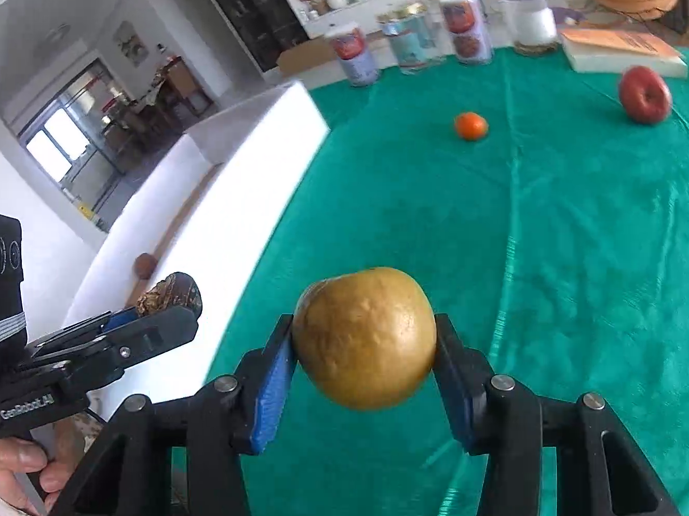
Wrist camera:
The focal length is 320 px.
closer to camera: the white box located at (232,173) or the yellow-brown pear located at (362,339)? The yellow-brown pear
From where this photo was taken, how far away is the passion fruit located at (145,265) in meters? ~0.442 m
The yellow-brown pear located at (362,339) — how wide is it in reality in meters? ~0.046 m
